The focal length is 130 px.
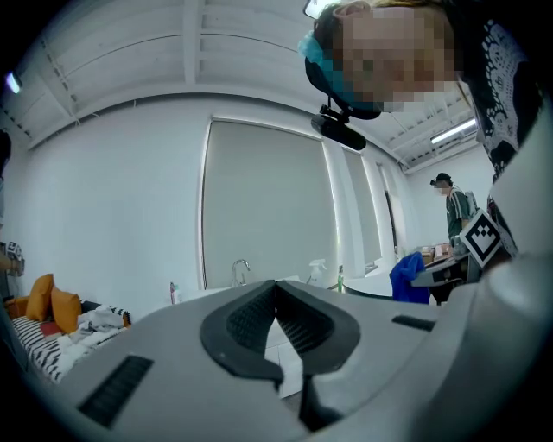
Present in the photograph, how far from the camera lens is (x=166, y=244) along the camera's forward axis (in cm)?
76.4

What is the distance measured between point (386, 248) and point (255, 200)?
7.777ft

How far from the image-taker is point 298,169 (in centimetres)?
149.8

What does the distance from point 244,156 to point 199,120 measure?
60.7 cm

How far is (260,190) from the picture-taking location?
1.269m

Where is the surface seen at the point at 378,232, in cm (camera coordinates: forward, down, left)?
(194.7, 22.7, -180.2)

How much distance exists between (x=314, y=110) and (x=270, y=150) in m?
0.836

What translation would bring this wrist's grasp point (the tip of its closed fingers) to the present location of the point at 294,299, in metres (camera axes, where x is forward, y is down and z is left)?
(-0.030, 0.001, -0.005)

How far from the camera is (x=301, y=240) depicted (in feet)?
4.435

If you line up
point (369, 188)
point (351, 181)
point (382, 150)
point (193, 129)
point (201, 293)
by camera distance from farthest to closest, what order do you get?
point (382, 150) > point (369, 188) > point (351, 181) > point (193, 129) > point (201, 293)

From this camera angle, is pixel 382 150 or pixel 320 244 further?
pixel 382 150

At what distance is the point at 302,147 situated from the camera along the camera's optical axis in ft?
5.250

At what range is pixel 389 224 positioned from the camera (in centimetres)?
205.4

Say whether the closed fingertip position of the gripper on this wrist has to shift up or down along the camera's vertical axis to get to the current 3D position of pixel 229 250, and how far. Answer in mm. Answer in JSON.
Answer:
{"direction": "down", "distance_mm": 214}

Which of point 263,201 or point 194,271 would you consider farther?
point 263,201

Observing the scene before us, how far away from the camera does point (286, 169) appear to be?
1430 mm

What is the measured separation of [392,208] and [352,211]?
1773 millimetres

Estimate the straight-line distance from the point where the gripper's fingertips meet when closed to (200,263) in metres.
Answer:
1.021

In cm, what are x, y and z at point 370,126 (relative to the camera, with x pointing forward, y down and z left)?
(169.3, -164.0, -165.8)

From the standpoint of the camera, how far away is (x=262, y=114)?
1.328 metres

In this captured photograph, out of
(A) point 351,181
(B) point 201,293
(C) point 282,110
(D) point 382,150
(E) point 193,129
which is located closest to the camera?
(B) point 201,293

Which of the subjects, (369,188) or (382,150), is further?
(382,150)

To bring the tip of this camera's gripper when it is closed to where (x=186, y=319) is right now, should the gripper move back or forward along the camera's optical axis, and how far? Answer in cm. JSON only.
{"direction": "back", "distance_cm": 6.1}

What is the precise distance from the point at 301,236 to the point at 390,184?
2.697 m

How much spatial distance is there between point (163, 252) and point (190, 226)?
27.5 centimetres

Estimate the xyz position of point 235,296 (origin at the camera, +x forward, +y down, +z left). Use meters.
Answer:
(0.078, 0.051, 0.027)

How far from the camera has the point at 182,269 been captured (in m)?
0.774
